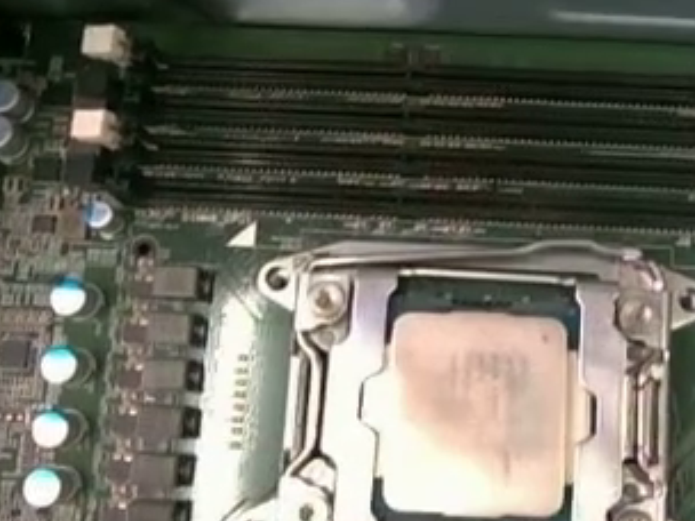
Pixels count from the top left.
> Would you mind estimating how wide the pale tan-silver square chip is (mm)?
approximately 45 mm
